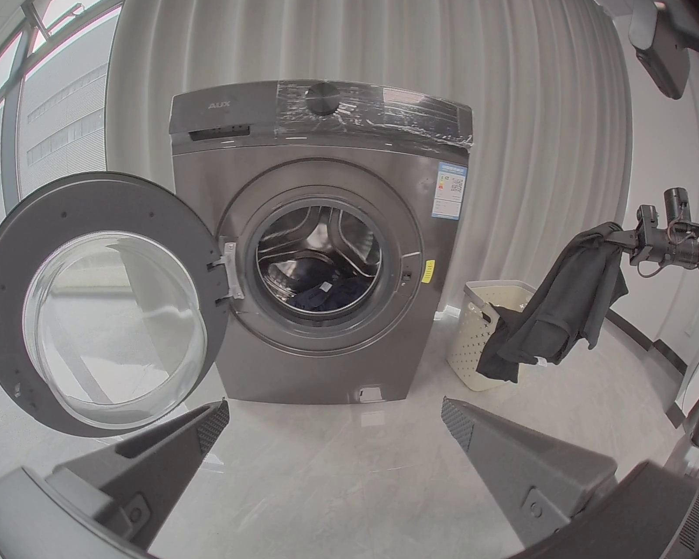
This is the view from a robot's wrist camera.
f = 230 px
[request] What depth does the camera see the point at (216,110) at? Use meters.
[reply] 0.305
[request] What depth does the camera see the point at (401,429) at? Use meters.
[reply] 0.613
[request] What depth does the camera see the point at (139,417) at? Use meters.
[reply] 0.235
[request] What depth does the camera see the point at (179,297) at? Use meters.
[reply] 0.285
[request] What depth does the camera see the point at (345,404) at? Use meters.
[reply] 0.683
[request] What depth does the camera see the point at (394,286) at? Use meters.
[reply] 0.513
